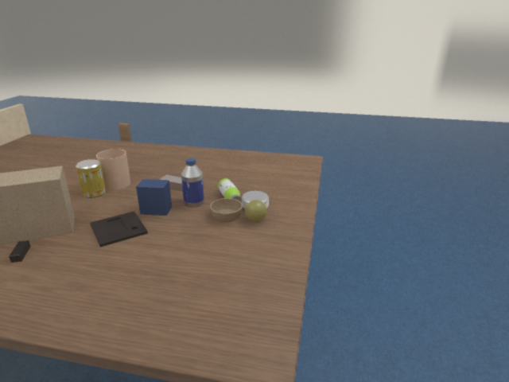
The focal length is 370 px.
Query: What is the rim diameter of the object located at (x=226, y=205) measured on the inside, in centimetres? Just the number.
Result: 9.0
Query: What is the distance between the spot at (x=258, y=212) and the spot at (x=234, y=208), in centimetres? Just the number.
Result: 11.8
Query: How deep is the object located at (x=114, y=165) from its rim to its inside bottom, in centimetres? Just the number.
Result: 11.1
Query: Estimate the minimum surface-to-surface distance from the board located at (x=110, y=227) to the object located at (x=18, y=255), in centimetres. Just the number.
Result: 15.4
